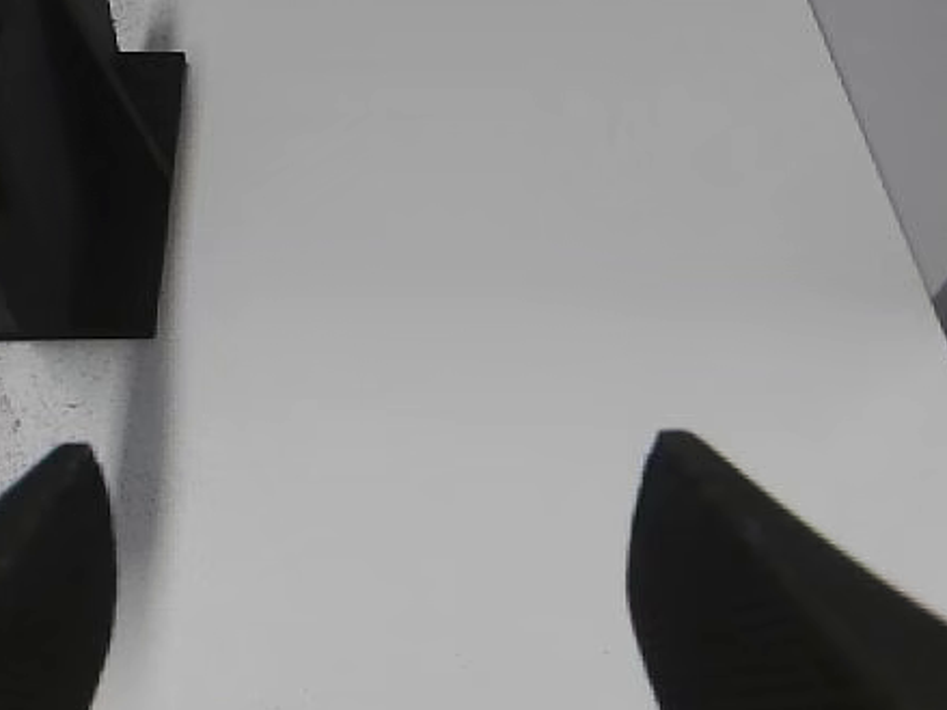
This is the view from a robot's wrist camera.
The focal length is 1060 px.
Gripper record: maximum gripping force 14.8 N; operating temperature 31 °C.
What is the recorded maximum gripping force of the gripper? 14.8 N
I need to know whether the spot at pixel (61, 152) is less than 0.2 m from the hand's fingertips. no
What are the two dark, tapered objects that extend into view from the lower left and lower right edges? Gripper fingers
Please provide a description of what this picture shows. The picture shows a plain, pale grey or white surface with two dark gripper fingers at the bottom, a black object with straight edges at the upper left, and a grey area at the upper right.
